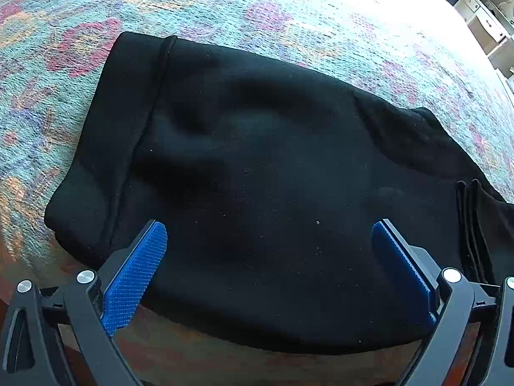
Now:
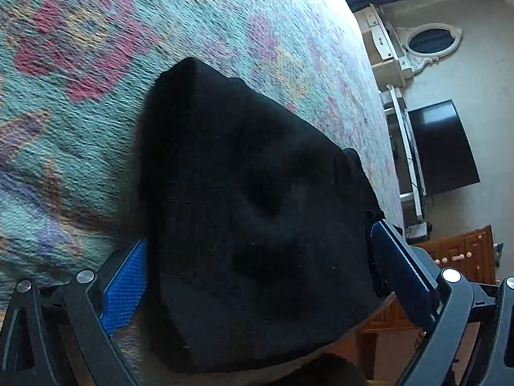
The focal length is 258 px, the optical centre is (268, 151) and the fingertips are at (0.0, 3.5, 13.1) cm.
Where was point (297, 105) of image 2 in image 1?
[316, 64]
